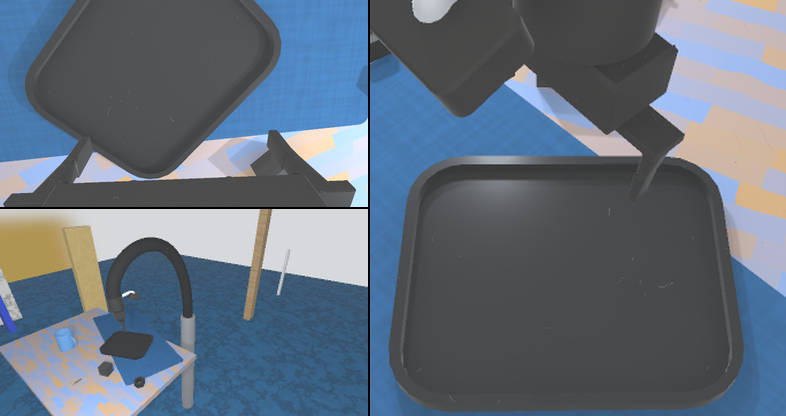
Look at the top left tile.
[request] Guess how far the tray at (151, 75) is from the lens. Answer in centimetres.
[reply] 25.4 cm
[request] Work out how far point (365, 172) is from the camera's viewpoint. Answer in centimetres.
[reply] 32.7 cm
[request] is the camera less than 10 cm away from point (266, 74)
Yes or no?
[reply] no
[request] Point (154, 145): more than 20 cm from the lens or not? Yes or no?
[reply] yes
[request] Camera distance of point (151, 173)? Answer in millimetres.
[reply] 287 mm
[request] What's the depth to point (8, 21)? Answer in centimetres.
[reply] 22.9 cm
